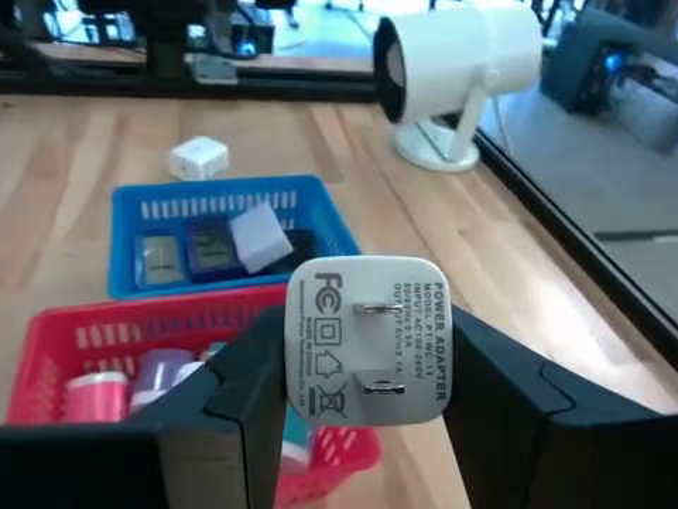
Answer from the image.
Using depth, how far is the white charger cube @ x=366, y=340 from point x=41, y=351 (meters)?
approx. 0.204 m
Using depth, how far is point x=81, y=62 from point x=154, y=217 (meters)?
approx. 0.370 m
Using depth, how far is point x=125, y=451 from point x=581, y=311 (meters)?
approx. 0.409 m
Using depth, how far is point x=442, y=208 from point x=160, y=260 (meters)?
approx. 0.278 m
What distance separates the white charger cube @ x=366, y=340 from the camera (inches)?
approx. 3.6 in
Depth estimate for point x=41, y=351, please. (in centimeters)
approx. 22.2 cm
